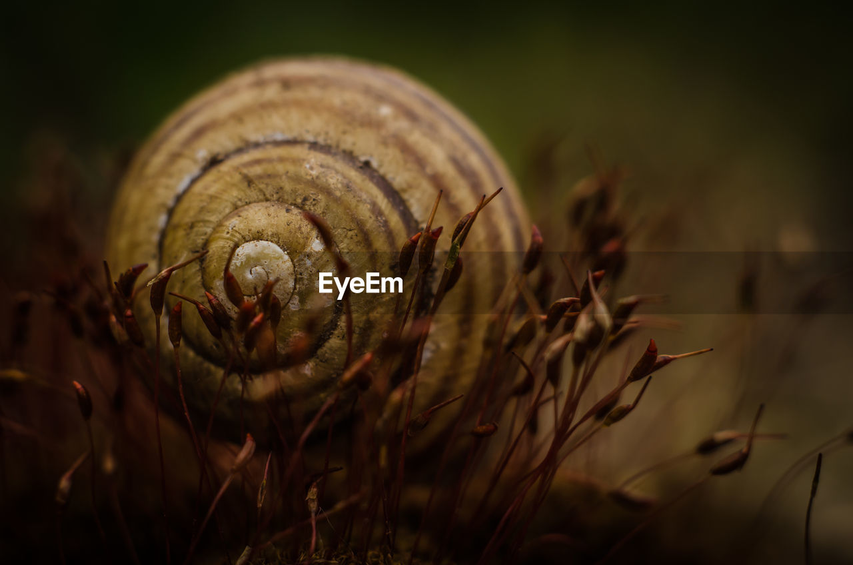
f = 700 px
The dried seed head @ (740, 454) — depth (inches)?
1.3
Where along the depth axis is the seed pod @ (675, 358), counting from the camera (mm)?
31
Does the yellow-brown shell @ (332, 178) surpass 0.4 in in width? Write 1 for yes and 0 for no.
1
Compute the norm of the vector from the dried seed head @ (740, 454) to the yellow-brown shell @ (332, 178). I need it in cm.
2.3
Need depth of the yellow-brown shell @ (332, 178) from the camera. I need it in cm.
3.3
